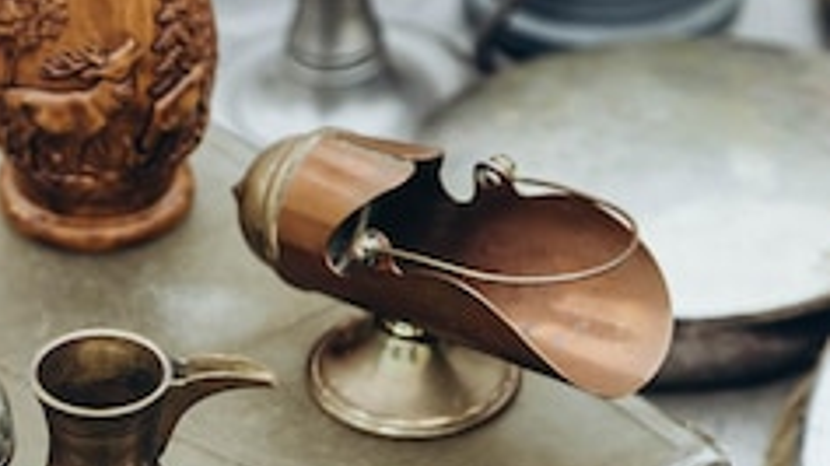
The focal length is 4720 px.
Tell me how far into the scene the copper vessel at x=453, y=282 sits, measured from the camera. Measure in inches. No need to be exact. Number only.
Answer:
42
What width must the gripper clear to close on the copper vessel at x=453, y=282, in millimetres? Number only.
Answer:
64
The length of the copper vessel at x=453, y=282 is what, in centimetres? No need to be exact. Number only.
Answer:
10
